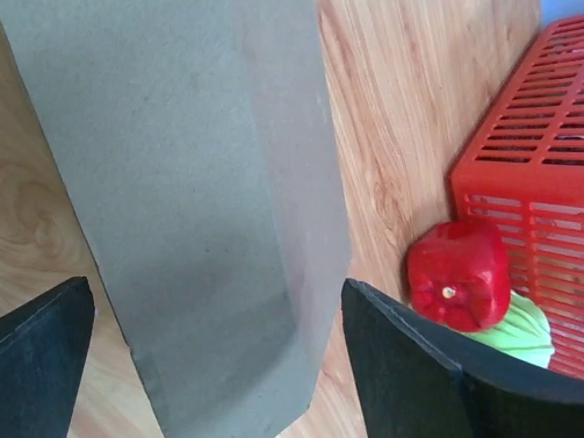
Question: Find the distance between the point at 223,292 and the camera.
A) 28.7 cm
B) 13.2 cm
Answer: B

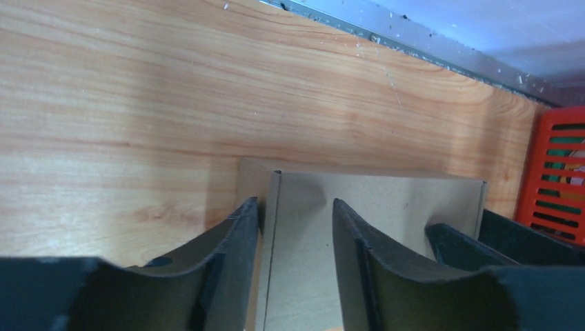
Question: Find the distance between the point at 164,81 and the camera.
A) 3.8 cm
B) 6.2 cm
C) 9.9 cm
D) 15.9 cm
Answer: D

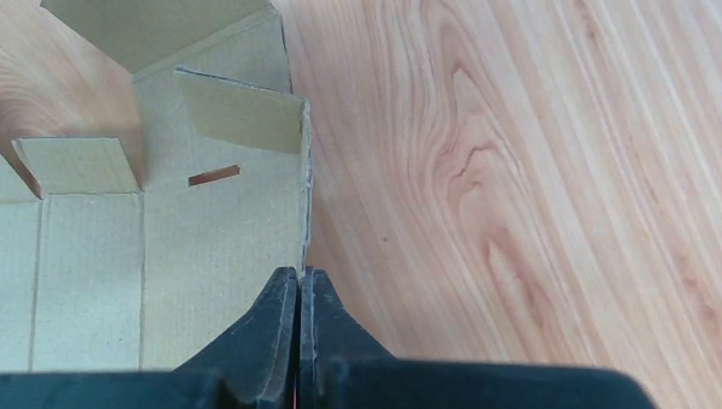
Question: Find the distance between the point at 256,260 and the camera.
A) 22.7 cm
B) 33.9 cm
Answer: A

